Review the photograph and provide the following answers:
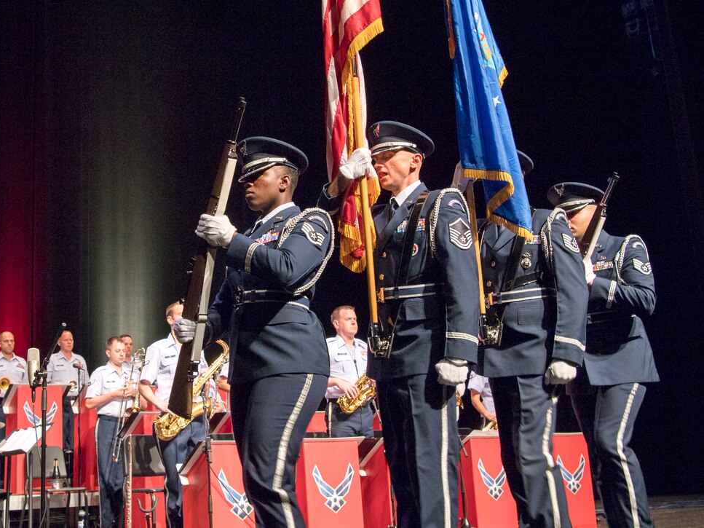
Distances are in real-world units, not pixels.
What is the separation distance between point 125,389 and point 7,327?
3.80 m

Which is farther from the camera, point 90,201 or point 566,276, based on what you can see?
point 90,201

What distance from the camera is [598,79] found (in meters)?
9.19

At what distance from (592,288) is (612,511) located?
1118mm

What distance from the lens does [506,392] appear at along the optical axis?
3.53 m

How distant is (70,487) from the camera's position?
7917mm

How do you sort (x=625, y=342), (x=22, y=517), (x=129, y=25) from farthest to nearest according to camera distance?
(x=129, y=25) → (x=22, y=517) → (x=625, y=342)

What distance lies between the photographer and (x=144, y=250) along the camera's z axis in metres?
10.4

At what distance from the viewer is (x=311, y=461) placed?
16.4ft

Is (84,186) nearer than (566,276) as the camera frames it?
No

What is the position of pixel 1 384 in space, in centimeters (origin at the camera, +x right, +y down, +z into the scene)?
(-408, 140, 944)

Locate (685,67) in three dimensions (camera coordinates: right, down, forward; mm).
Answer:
(3583, -2112, 8637)

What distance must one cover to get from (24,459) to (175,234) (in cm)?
358

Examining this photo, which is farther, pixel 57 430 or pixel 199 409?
pixel 57 430

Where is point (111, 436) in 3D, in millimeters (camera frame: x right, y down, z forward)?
(-2433, 1742, 8187)

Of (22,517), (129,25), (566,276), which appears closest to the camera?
(566,276)

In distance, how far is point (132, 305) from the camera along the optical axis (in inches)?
410

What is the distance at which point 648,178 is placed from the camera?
347 inches

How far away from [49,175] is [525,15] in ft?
20.9

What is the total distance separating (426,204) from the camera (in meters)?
3.40

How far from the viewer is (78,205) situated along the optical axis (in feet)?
34.7

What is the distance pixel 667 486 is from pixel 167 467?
538cm

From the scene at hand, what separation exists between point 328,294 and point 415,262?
6974mm
